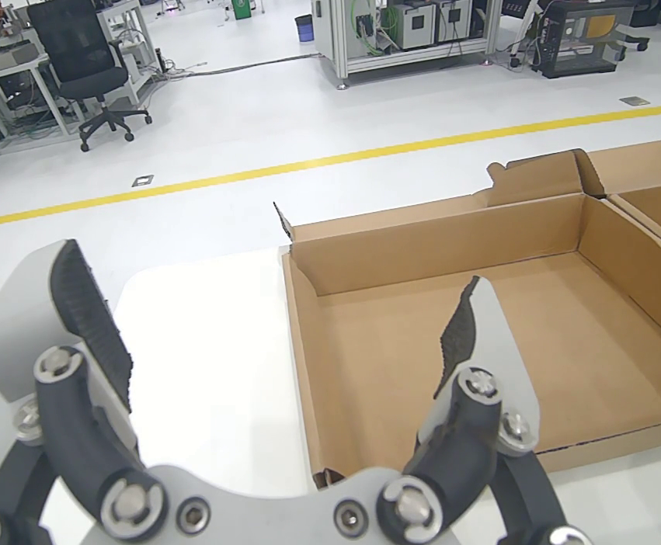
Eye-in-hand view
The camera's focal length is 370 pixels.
closer to viewer the point at <352, 205> vs the point at <579, 425> = the point at <579, 425>
closer to viewer the point at <202, 140> vs the point at <338, 467> = the point at <338, 467>
closer to viewer the point at <24, 186> vs the point at <338, 315> = the point at <338, 315>
measured depth of the point at <659, 44> = 309 cm
spatial distance the point at <659, 44> to the point at <338, 467> = 437 cm
est. distance the point at <352, 205> to the point at <579, 425> = 156 cm
